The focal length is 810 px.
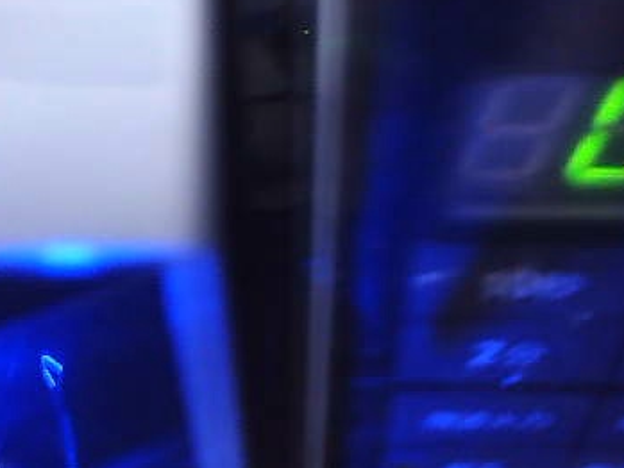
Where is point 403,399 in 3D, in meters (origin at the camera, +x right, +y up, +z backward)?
(0.012, -0.023, -0.116)

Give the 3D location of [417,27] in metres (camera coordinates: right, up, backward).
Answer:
(0.009, 0.018, -0.071)

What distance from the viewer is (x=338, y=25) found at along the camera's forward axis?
0.070m

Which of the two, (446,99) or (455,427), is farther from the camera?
(455,427)

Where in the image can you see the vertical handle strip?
(281, 268)

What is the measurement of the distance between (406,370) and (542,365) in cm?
1.7

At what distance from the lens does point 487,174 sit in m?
0.085

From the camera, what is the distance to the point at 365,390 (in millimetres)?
114

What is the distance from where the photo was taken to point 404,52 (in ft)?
0.238

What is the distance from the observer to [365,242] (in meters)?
0.092

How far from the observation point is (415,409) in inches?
4.66

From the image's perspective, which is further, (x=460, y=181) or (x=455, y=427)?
(x=455, y=427)

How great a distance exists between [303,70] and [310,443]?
0.068 m

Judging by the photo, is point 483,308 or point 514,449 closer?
point 483,308

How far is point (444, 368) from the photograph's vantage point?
0.111m

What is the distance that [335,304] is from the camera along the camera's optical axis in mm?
100

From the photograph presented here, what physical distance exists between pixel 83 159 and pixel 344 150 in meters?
0.040

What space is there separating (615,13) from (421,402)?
0.210 ft
